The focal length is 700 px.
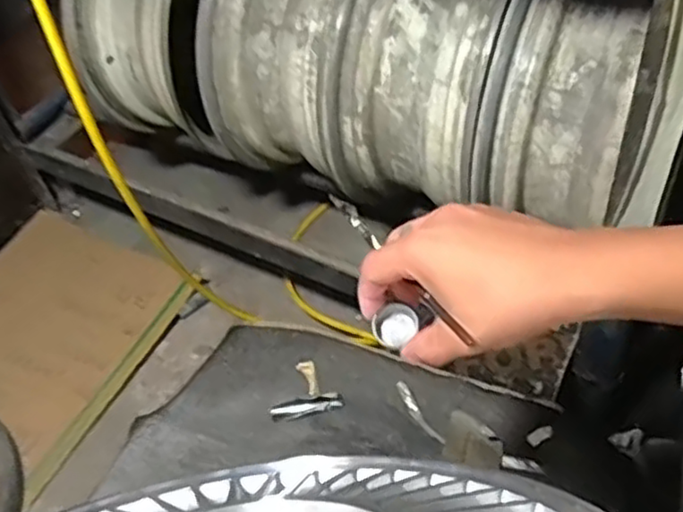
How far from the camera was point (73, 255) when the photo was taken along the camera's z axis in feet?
3.963

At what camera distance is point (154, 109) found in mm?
1044

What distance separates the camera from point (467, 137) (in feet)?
2.347

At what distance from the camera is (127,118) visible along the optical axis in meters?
1.079

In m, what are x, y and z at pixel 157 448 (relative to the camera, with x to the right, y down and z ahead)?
(-0.195, 0.204, 0.754)

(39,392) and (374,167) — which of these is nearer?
(374,167)

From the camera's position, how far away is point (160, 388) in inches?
40.91

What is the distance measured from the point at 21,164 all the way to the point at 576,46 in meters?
0.951

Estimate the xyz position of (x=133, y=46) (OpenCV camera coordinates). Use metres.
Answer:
(-0.276, -0.278, 0.950)

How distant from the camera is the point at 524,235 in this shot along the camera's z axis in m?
0.375

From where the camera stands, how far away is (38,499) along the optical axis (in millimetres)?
934

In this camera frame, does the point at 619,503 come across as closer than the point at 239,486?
No

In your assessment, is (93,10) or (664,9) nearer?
(664,9)

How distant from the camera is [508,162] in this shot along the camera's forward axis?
2.332ft

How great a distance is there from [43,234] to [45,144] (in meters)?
0.158

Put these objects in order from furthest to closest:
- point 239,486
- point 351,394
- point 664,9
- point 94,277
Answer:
1. point 94,277
2. point 351,394
3. point 239,486
4. point 664,9

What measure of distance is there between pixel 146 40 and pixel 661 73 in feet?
2.193

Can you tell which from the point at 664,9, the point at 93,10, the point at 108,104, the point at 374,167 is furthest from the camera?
the point at 108,104

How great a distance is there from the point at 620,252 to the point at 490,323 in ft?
0.252

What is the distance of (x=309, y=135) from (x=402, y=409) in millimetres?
342

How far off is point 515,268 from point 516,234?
0.022 meters

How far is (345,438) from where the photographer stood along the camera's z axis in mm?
722

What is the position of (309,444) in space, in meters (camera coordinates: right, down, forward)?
(-0.032, 0.192, 0.717)
